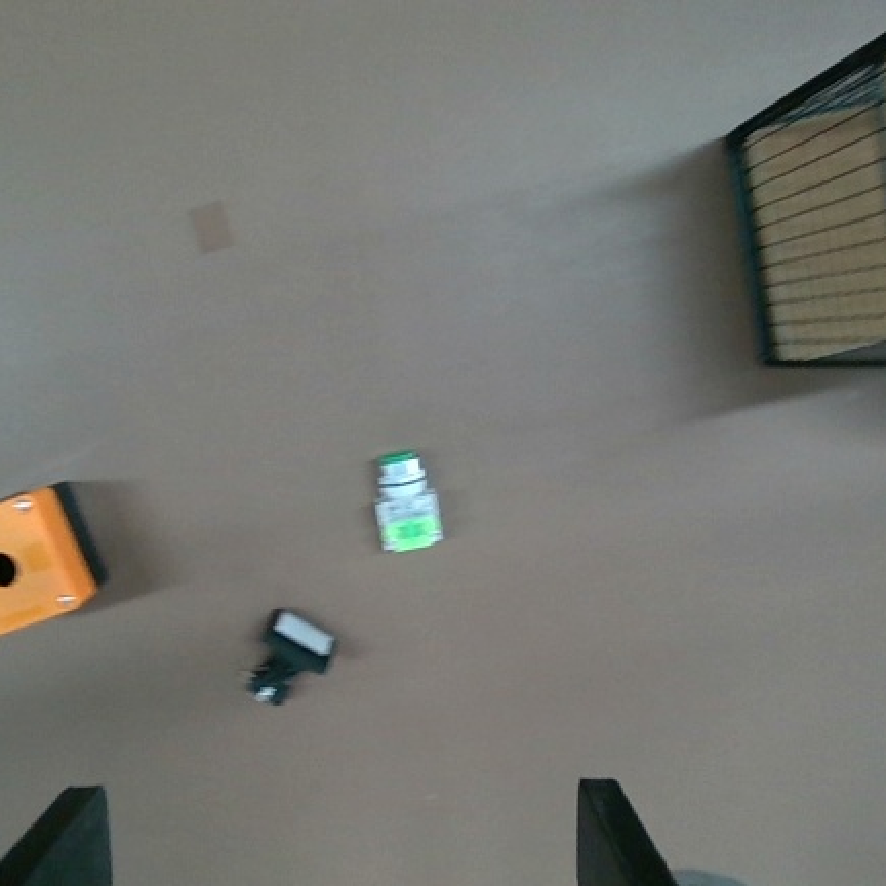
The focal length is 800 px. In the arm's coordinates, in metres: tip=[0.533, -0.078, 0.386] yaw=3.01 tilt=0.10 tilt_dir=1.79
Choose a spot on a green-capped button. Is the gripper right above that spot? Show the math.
Green-capped button: at (407, 503)
Spot straight below the gripper: (363, 487)
Gap right in the picture: about 0.029 m
Gap up in the picture: about -0.006 m
Picture right, in the arm's axes = (cos(yaw), sin(yaw)) = (cos(3.01), sin(3.01)) = (-0.991, 0.131)
Picture up, in the arm's axes = (-sin(yaw), cos(yaw)) = (-0.131, -0.991)
Move = gap right * picture right + gap up * picture up = 0.029 * (-0.991, 0.131) + (-0.006) * (-0.131, -0.991) = (-0.028, 0.010) m
Target = tip + move = (0.533, -0.078) + (-0.028, 0.010) = (0.505, -0.068) m
Length of the move = sqrt((-0.028)^2 + 0.010^2) = 0.030 m
Lined up (within 0.02 m)? 0.030 >= 0.02, so no
